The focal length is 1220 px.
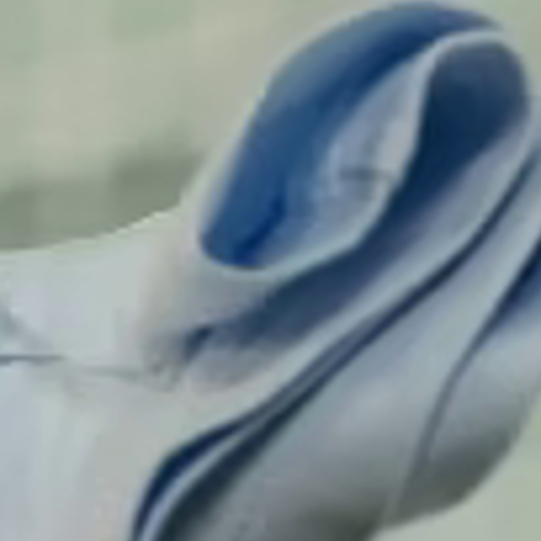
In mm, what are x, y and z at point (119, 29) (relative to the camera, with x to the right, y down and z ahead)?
(-57, -90, 462)

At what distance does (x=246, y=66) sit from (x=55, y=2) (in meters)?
0.10

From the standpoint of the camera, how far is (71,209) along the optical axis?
47.3cm

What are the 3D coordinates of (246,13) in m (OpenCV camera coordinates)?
(-0.009, -0.088, 0.431)

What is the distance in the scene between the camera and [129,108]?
459mm

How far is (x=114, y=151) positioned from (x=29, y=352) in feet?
0.27

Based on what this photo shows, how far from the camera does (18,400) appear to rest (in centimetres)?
45.5

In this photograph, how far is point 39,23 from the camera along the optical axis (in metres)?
0.48

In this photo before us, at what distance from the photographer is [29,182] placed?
0.49 meters

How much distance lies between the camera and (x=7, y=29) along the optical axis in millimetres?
495

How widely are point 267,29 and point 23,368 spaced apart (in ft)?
0.50

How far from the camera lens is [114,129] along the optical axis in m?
0.46

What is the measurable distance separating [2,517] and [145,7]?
20.2cm

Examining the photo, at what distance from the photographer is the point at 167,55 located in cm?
45.0

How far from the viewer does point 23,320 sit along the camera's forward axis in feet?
1.47

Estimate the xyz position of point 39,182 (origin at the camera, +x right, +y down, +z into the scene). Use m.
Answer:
(-0.092, -0.035, 0.483)
